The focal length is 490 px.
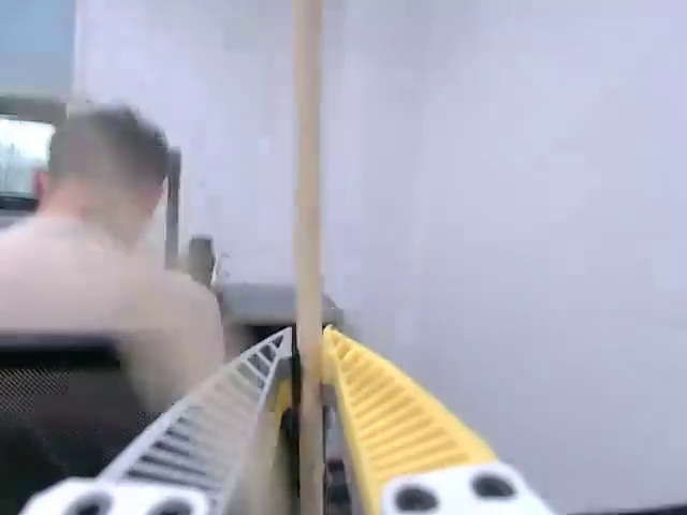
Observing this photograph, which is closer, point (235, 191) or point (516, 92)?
point (516, 92)

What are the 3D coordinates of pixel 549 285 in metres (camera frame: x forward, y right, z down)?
(0.938, 0.416, 0.069)

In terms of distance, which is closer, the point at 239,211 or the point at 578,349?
the point at 578,349

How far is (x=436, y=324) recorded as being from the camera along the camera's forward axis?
4.367 feet

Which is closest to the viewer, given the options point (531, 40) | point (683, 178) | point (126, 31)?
point (683, 178)

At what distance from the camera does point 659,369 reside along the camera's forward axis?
710 mm

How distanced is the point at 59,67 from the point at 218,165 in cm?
61.8

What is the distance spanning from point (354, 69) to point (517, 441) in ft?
4.155

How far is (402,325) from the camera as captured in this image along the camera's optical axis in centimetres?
149.6

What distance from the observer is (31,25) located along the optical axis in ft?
5.298

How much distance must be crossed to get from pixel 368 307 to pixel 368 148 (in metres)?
0.532

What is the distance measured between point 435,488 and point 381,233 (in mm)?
1523

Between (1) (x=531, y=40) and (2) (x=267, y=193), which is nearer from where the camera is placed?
(1) (x=531, y=40)

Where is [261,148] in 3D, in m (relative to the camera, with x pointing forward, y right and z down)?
(1.658, -0.238, -0.345)

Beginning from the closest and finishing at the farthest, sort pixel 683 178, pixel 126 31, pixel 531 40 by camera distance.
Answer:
pixel 683 178
pixel 531 40
pixel 126 31

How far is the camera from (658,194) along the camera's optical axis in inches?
28.33

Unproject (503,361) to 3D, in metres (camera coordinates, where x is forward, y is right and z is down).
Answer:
(1.072, 0.378, 0.243)

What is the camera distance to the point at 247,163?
5.438 ft

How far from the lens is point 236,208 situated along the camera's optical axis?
5.457 ft

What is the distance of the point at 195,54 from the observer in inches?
63.82

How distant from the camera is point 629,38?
77.1cm

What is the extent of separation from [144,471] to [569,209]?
939mm

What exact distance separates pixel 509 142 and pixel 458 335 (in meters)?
0.486
